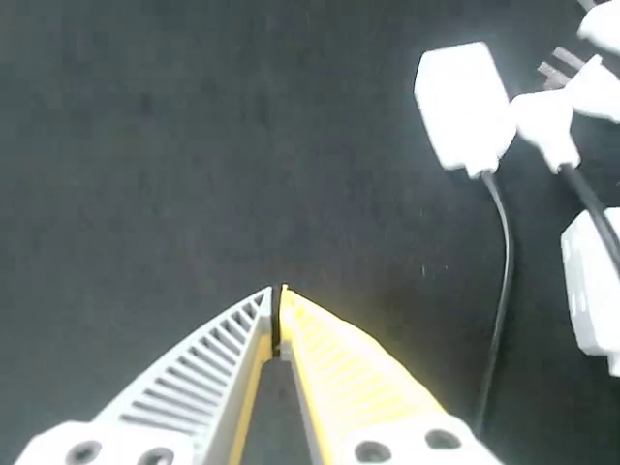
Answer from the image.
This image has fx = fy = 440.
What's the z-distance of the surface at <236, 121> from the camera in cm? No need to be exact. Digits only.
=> 22
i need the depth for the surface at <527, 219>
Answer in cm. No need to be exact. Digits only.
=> 19
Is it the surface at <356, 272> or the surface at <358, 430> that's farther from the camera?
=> surface at <356, 272>
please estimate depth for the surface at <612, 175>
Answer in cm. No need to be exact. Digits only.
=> 19
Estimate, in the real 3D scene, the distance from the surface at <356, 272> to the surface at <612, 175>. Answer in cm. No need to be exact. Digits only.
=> 12
